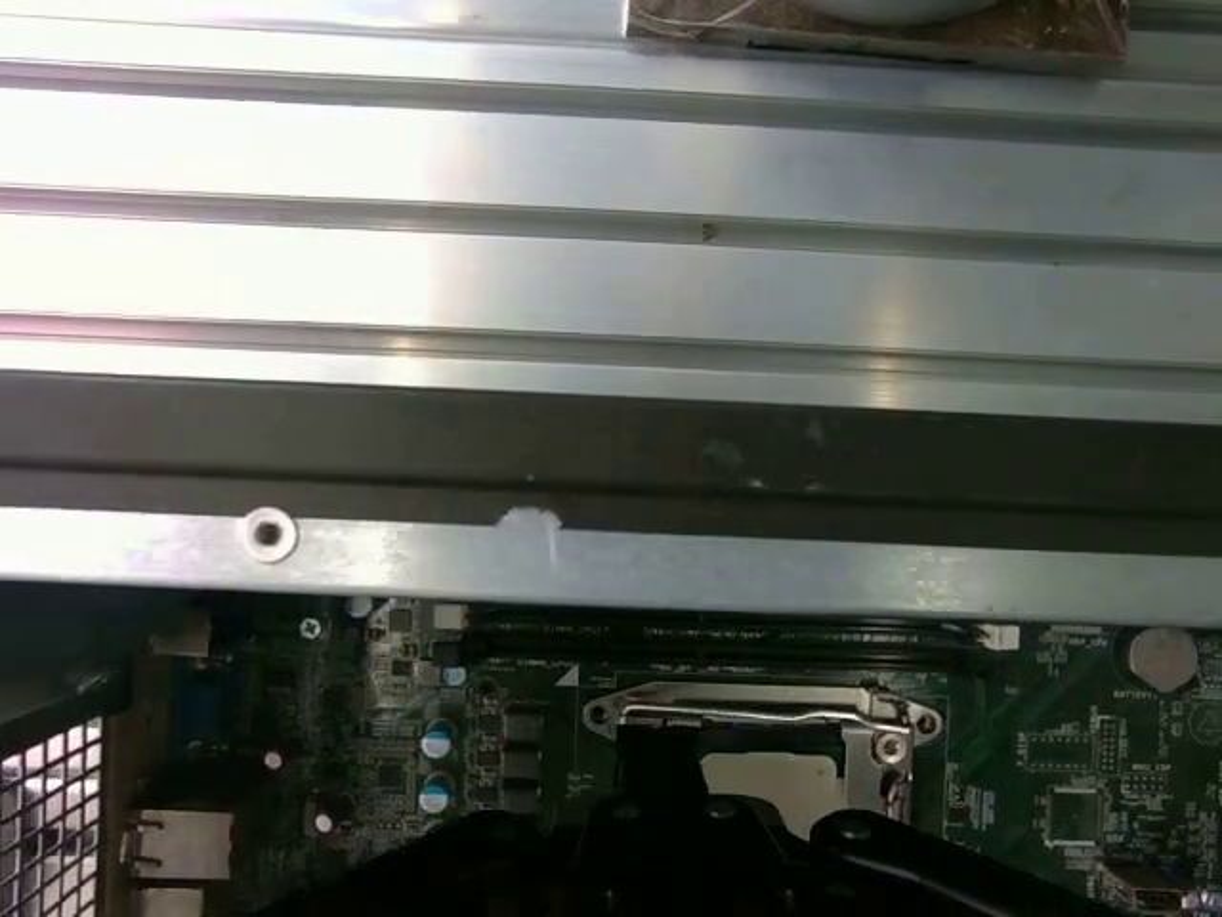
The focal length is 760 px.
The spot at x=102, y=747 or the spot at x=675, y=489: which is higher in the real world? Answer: The spot at x=675, y=489 is higher.
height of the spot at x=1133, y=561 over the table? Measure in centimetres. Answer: It's 17.5 centimetres up.
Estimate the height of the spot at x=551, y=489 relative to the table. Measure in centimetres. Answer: It's 17.5 centimetres up.
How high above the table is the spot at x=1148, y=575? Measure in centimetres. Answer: Its height is 17.5 centimetres.
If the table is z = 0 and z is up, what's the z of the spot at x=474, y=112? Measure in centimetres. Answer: It's 0.0 centimetres up.
